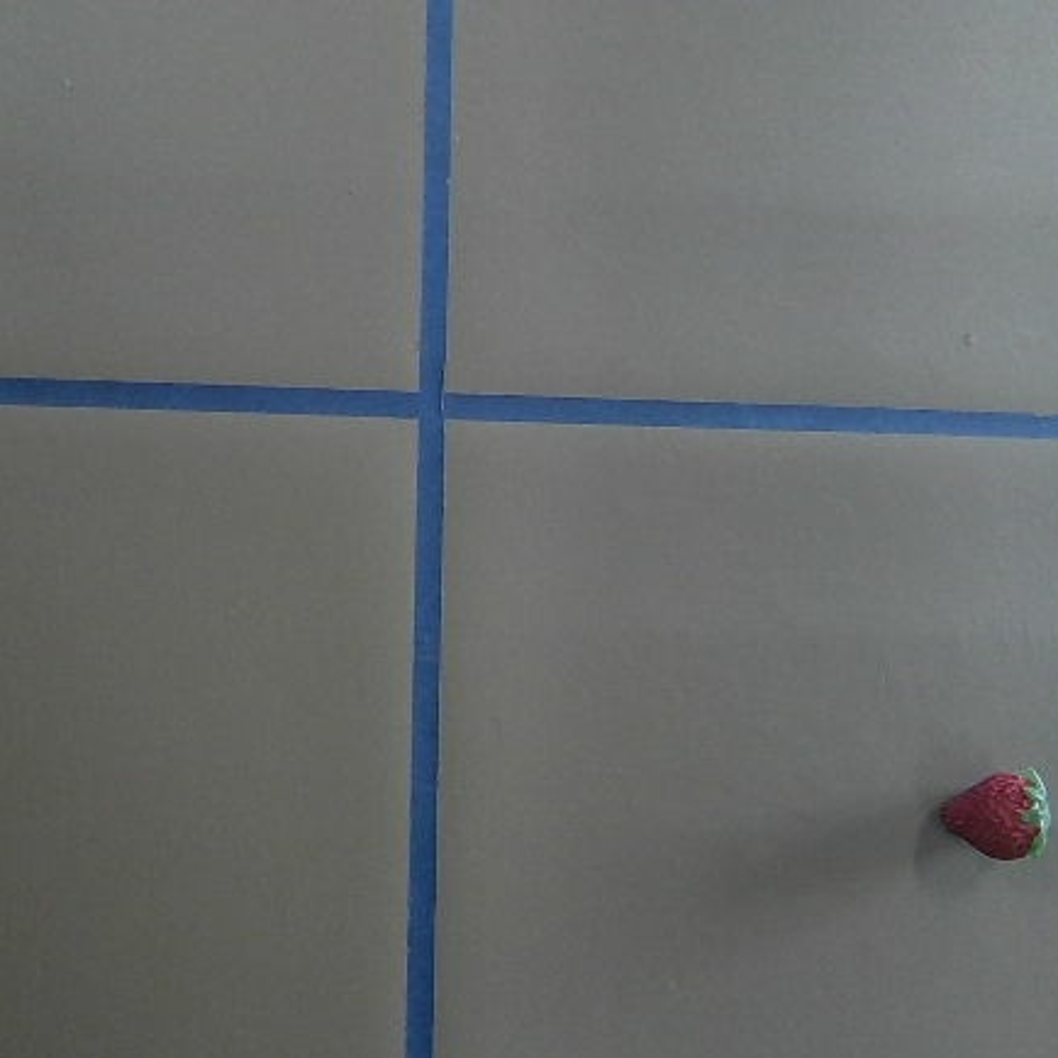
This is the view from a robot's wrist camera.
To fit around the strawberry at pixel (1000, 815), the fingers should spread 3.5 cm.
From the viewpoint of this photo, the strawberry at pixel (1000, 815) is 40.6 cm away.
